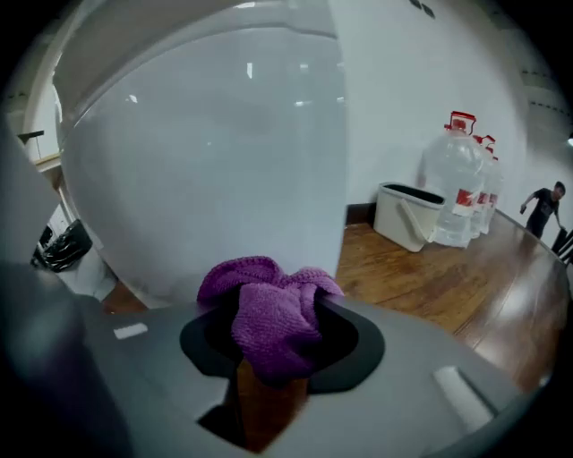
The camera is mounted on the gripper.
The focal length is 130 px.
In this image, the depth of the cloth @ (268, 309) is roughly 6.5 cm.
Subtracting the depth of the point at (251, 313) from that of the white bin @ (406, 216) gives 29.3 cm.
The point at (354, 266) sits 36.3 cm from the camera.
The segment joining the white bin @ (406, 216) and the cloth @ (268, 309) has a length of 51.2 cm.
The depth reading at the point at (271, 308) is 6.5 cm.
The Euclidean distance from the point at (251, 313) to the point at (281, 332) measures 1.9 cm.
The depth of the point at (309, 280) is 8.4 cm.
